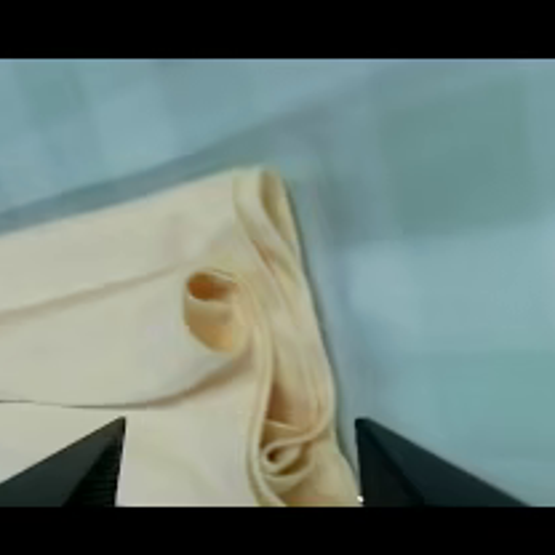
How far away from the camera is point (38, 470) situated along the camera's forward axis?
144 mm

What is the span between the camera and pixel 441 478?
0.15 meters

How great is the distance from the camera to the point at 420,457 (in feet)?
0.53

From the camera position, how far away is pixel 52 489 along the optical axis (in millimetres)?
134

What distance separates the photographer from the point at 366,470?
0.18 meters

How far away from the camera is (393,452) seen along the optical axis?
165 millimetres

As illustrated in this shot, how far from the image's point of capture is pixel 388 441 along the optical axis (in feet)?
0.57

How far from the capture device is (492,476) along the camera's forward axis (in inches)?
8.96

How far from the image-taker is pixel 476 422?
22.4cm

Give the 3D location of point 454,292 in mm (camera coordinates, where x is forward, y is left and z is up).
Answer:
(211, -60, -5)
